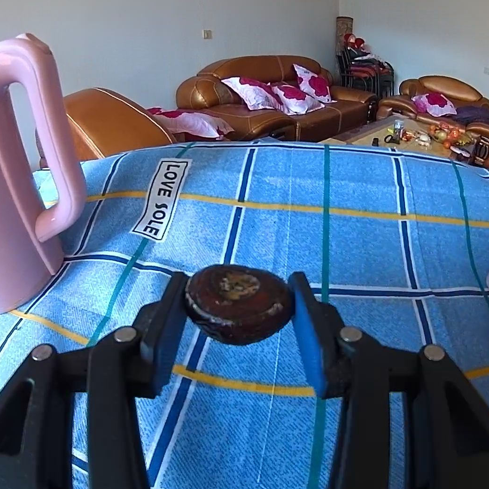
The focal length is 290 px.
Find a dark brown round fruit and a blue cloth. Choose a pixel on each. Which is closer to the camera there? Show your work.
Dark brown round fruit: pixel (239, 304), depth ≈ 9.8 cm
Blue cloth: pixel (393, 236), depth ≈ 23.4 cm
Depths: 9.8 < 23.4
Closer to the camera: dark brown round fruit
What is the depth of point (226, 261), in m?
0.235
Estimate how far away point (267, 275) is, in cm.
11.1
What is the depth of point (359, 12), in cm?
325.7
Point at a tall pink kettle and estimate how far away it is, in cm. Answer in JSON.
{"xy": [7, 268], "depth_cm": 18.0}
